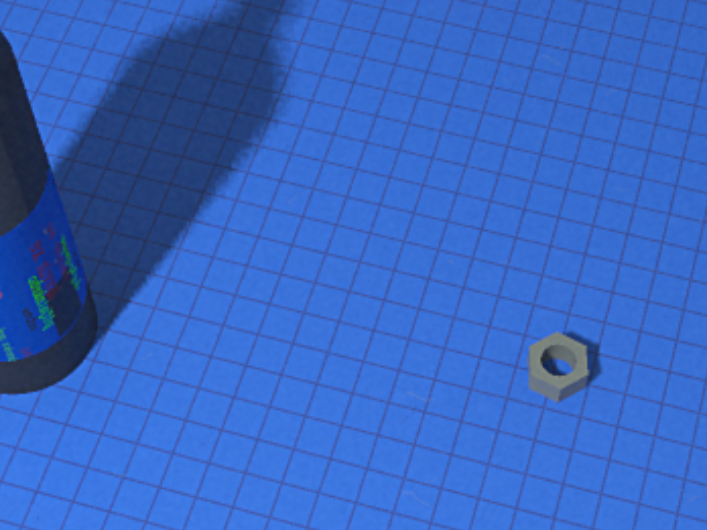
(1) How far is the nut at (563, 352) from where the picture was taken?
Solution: 35.8in
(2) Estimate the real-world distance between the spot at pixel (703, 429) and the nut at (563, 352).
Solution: 3.5in
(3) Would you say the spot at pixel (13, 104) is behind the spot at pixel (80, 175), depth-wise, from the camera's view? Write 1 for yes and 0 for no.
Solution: 0
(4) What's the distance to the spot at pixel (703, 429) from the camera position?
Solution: 35.1in
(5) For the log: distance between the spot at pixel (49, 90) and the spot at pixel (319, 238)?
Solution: 8.2in
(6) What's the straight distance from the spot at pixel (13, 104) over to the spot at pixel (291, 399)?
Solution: 10.1in
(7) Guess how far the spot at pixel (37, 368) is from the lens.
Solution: 35.2in
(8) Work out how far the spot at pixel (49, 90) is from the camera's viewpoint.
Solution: 40.4in
